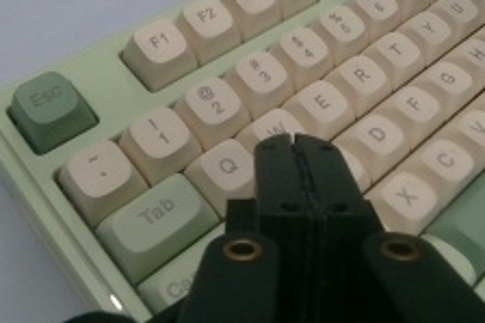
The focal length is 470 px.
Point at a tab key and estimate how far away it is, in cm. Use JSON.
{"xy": [156, 215], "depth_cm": 11.9}
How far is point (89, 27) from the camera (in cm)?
20.2
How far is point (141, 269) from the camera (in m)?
0.115
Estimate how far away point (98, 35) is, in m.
0.199
